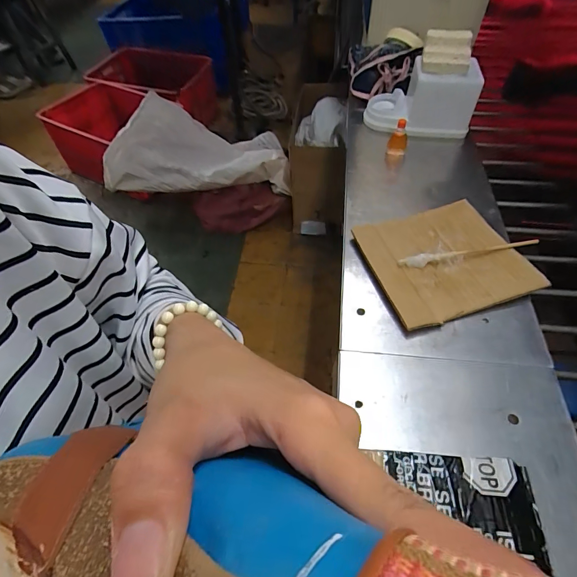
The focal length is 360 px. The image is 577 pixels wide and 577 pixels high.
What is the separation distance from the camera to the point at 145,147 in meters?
1.539

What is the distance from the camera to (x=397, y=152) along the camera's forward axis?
0.659m

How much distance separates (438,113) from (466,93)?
5.0 cm

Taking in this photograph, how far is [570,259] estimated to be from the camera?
562 millimetres

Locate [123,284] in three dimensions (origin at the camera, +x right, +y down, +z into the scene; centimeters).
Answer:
(-11.7, -0.3, 25.9)

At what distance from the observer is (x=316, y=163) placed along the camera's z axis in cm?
136.3

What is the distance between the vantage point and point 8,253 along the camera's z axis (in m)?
0.186

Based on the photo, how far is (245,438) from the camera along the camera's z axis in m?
0.130

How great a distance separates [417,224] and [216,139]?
4.819ft

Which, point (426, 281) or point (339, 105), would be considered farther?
point (339, 105)

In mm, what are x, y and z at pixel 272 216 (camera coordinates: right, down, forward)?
(-75, -340, 1716)

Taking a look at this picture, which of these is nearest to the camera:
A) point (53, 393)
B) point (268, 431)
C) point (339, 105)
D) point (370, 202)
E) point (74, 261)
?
point (268, 431)

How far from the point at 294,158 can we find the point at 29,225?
51.21 inches

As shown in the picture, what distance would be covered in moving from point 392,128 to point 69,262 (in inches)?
25.51

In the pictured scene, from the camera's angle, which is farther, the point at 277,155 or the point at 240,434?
the point at 277,155

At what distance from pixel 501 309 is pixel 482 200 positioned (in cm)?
21.6

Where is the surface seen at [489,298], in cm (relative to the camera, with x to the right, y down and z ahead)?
(25.1, 1.2, 45.7)

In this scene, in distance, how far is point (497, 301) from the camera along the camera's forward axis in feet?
1.494

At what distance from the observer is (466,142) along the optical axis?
0.728 m

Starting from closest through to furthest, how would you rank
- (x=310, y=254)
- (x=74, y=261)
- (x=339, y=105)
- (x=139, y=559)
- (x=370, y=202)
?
(x=139, y=559) → (x=74, y=261) → (x=370, y=202) → (x=339, y=105) → (x=310, y=254)

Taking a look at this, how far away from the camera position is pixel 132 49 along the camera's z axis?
2249mm

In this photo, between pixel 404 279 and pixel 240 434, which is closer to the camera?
pixel 240 434

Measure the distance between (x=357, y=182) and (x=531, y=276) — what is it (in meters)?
0.297
